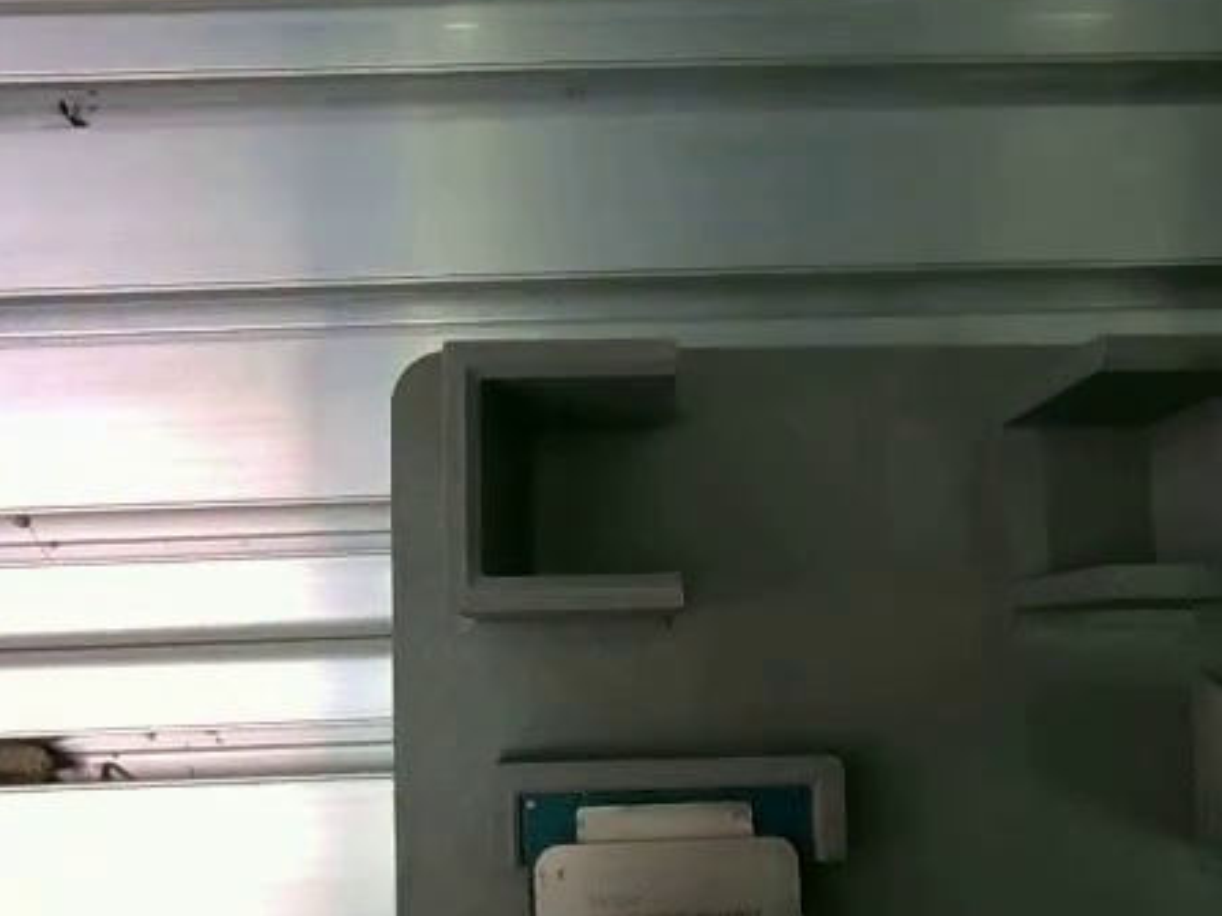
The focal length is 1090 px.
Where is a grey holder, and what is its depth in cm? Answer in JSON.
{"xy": [1163, 468], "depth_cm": 18.8}
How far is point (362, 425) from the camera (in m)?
0.19
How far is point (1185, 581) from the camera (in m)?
0.15
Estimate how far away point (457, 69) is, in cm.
19.9
